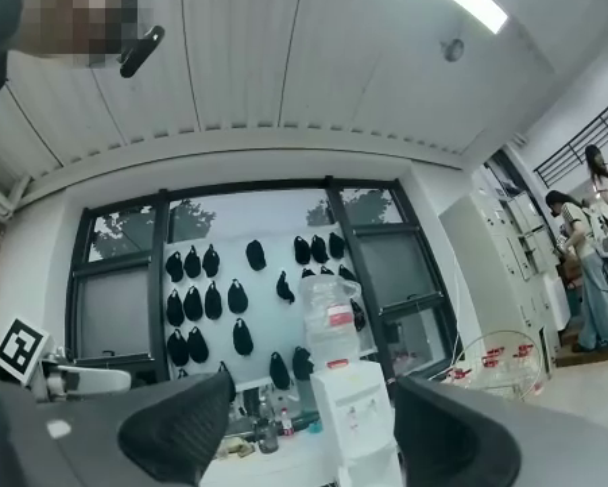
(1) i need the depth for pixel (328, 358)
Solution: Around 0.86 m.
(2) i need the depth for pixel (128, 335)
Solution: Around 1.13 m.
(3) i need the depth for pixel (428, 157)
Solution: Around 2.22 m.
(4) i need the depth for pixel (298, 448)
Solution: Around 0.85 m.
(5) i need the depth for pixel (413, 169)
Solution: Around 2.09 m.
